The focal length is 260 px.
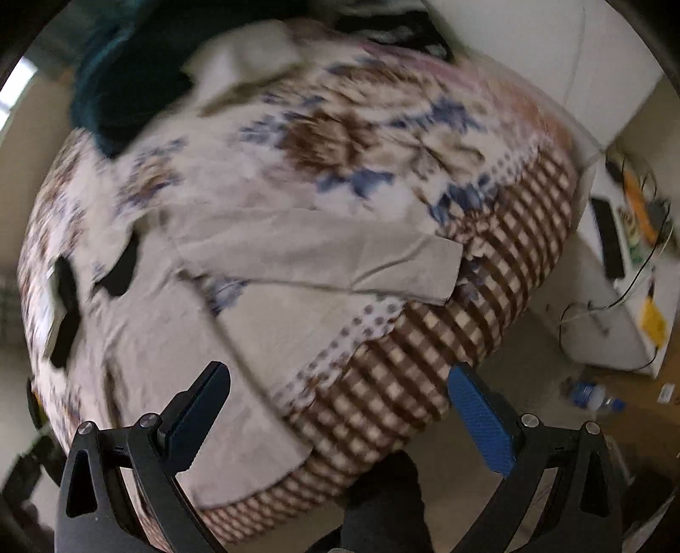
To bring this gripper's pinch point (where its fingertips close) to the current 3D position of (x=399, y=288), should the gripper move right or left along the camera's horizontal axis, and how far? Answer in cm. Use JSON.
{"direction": "right", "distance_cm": 9.1}

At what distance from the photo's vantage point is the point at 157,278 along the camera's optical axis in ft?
1.42

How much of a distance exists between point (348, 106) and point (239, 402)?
583 millimetres

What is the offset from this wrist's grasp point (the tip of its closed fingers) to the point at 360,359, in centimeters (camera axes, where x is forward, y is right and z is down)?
(24.7, 3.6, 7.1)

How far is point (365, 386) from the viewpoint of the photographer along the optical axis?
14.56 inches

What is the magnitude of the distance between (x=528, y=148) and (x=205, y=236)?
0.66 m

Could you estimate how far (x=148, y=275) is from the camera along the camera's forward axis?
0.43m

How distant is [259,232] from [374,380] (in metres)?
0.30

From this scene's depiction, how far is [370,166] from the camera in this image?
41.3 centimetres

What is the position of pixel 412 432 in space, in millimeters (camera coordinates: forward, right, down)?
(379, 129, 247)

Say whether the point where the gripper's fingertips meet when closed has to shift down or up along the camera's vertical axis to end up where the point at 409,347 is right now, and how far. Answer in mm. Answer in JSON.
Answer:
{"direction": "down", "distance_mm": 53}

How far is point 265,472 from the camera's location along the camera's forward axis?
0.35 m

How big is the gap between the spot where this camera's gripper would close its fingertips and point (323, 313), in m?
0.27

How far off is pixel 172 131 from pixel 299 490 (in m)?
0.87

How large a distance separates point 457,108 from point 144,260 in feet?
2.37

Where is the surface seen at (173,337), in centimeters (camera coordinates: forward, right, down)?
(40.1, -29.2, 9.2)

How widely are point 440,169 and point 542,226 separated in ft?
0.70

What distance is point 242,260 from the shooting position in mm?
421

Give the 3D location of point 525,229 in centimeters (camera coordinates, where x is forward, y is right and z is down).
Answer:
(35.2, 32.2, -9.6)

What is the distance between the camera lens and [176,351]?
39.3 centimetres

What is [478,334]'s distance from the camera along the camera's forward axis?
0.35 meters

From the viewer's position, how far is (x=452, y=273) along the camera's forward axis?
0.36m
